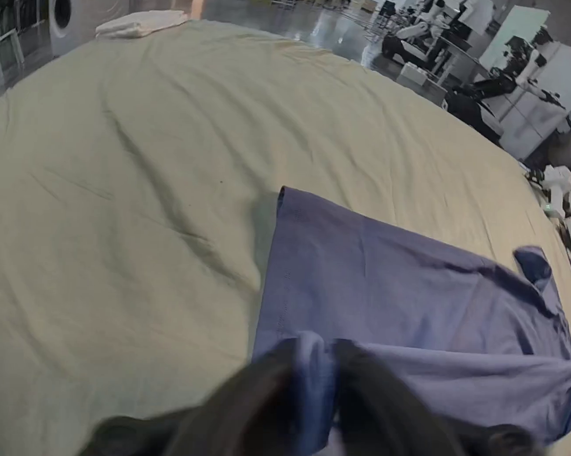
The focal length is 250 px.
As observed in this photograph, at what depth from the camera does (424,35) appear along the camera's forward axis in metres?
2.46

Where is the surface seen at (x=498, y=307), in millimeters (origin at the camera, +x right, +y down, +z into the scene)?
(287, 109, 242)

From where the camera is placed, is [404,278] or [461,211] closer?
[404,278]

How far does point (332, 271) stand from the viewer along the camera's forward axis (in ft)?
0.71

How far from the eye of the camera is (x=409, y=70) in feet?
8.12

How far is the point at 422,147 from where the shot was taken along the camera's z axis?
0.42 m

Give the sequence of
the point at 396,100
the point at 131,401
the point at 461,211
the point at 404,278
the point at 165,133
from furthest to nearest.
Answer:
the point at 396,100 > the point at 461,211 > the point at 165,133 > the point at 404,278 > the point at 131,401

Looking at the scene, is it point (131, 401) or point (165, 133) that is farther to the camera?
point (165, 133)

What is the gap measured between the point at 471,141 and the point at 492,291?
1.769ft

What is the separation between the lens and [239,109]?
0.33 metres

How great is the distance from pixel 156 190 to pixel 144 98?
19.5 cm

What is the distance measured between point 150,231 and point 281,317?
5.34 inches

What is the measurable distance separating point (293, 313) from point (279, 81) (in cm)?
41.2

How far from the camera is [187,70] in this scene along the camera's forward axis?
1.240 ft

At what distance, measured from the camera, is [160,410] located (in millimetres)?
129

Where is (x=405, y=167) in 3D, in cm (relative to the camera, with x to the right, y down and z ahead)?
(18.6, -9.8, 35.5)

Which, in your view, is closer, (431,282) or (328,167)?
(431,282)

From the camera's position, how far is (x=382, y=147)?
372mm

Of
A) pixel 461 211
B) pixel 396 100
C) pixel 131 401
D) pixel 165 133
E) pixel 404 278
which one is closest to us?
pixel 131 401

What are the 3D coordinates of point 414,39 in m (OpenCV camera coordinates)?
(1.723, -2.758, 2.564)

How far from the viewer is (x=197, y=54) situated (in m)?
0.43

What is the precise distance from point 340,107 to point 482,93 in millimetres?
2469

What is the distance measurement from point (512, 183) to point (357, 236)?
67.5 centimetres
